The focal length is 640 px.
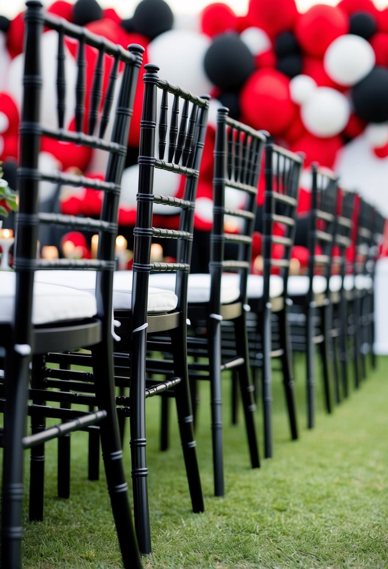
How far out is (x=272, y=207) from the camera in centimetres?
189

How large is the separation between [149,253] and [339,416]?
1579 mm

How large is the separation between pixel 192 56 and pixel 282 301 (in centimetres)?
309

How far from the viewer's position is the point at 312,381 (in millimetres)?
2312

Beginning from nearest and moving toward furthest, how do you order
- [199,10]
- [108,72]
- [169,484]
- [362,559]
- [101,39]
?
[101,39], [362,559], [169,484], [108,72], [199,10]

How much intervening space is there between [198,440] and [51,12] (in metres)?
3.94

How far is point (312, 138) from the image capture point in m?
4.77

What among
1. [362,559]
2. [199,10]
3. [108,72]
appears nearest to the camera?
[362,559]

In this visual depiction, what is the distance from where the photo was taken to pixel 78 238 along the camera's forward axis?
3902 millimetres

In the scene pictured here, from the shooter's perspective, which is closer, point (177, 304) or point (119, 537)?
point (119, 537)

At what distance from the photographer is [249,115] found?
470cm

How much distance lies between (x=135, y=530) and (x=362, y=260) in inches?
128

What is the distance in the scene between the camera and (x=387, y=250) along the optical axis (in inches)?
191

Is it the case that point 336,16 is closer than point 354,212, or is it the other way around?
point 354,212

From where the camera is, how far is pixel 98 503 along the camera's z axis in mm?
1465

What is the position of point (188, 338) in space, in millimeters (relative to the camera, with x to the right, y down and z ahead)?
(-15, 145, 1713)

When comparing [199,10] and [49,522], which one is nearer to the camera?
[49,522]

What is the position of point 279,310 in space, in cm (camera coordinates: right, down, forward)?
(28, 8, 206)

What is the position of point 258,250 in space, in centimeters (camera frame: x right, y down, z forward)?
(44, -23, 440)

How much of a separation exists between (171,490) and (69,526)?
0.34 meters

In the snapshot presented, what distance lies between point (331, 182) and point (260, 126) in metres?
2.42

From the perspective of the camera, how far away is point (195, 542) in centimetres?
123

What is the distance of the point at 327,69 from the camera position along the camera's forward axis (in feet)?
14.9
